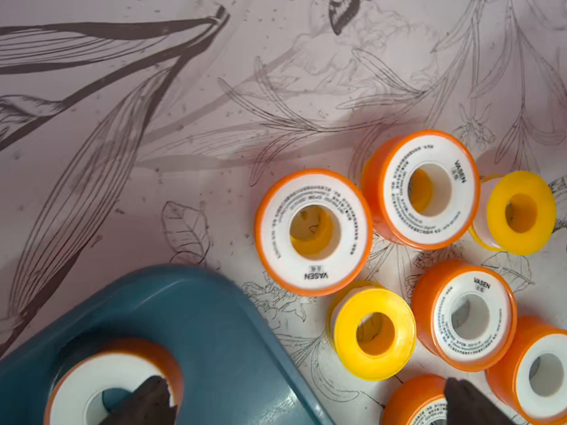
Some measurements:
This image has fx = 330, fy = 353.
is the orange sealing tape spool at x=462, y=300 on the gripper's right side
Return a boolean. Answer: True
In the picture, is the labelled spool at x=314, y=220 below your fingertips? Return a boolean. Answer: False.
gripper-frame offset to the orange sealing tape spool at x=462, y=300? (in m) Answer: Right: 0.111 m, down: 0.077 m, forward: 0.126 m.
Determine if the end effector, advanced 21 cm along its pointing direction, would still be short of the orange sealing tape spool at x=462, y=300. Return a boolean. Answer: False
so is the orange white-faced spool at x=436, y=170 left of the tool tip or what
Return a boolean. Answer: False
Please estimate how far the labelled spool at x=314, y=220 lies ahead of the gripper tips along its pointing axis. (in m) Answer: 0.132 m.
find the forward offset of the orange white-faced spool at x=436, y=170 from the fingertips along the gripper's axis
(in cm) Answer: 14.2 cm.
